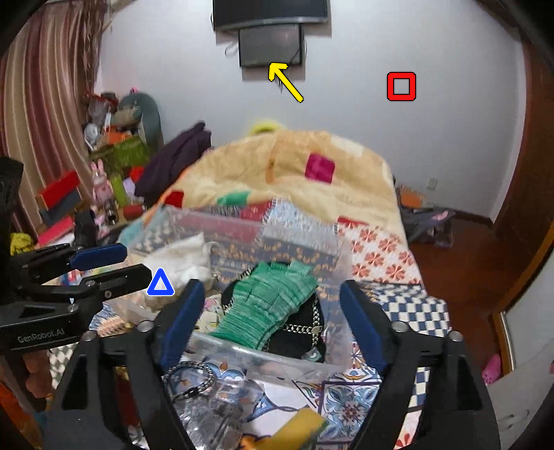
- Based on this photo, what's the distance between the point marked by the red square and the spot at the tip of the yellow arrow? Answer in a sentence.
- Going straight from the point marked by the red square to the spot at the tip of the yellow arrow covers 82.4 cm.
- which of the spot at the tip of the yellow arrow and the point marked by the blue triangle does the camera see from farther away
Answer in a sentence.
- Comparing the point marked by the blue triangle and the spot at the tip of the yellow arrow, the more distant object is the spot at the tip of the yellow arrow.
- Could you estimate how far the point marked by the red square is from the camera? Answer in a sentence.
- Seen from the camera, the point marked by the red square lies at a depth of 93.7 cm.
